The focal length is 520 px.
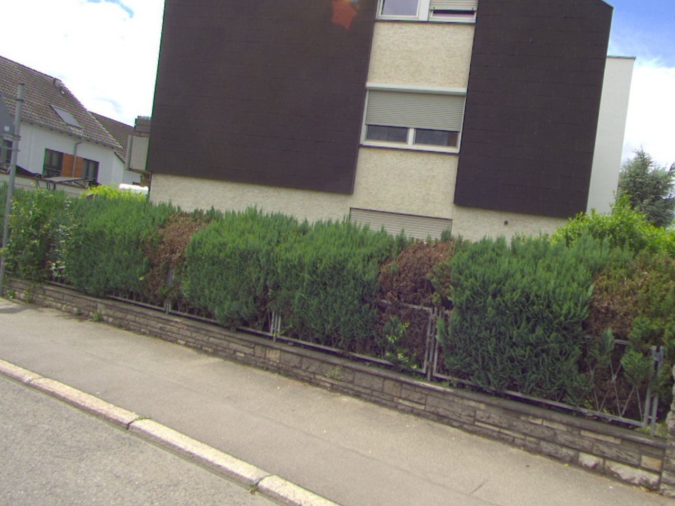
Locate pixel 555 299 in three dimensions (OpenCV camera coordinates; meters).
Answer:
(1.87, 0.38, 4.27)

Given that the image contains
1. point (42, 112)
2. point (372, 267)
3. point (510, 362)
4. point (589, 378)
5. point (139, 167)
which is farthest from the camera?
point (42, 112)

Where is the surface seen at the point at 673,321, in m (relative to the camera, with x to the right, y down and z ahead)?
(2.64, 0.52, 3.79)

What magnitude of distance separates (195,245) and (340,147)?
5.75 m

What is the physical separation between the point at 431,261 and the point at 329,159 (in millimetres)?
7312

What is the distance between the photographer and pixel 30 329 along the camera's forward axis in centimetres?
740

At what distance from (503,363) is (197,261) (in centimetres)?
418

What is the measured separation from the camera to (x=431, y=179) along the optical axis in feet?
37.4

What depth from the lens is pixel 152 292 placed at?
767 cm

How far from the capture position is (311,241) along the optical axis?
6187 millimetres

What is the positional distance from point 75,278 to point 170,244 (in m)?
2.03

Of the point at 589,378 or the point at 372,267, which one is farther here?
the point at 372,267

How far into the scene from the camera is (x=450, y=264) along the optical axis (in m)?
5.06

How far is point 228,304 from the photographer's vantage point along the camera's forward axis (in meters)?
6.60

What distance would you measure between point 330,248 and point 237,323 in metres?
1.61

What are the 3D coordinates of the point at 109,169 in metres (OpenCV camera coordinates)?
(-15.56, -5.53, 38.81)

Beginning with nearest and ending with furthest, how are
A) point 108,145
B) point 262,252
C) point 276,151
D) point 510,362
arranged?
point 510,362 → point 262,252 → point 276,151 → point 108,145

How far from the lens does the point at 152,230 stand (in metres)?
7.83

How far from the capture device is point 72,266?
8.60 metres

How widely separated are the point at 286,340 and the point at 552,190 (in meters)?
6.93

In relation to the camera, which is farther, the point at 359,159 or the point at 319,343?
the point at 359,159

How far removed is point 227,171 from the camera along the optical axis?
13.0m
